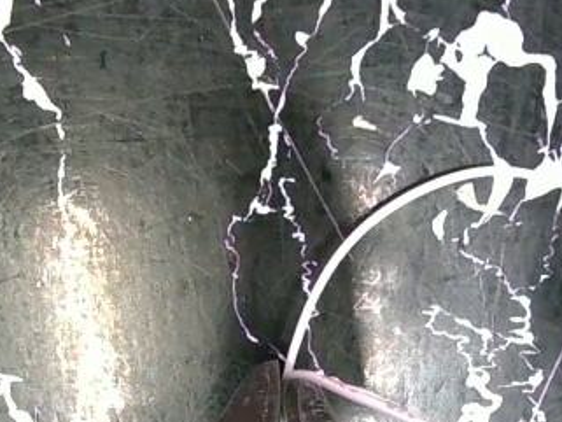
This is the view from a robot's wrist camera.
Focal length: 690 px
Q1. How far is the spot at pixel x=520, y=44 from where the picture was taken (centimeters)?
A1. Approx. 14.1 centimeters

Q2. What distance separates the spot at pixel x=543, y=104 from the camera (centimeters)?
A2. Approx. 14.3 centimeters

Q3. How far away does the spot at pixel x=41, y=246 sit from the point where this was shot (centimeters)?
A3. Approx. 14.5 centimeters

Q4. the depth at the spot at pixel x=522, y=380 (centimeters)?
A4. Approx. 15.1 centimeters

Q5. How far is the spot at pixel x=41, y=246 from the spot at pixel x=181, y=384 (centimeters)?
A5. Approx. 4.2 centimeters

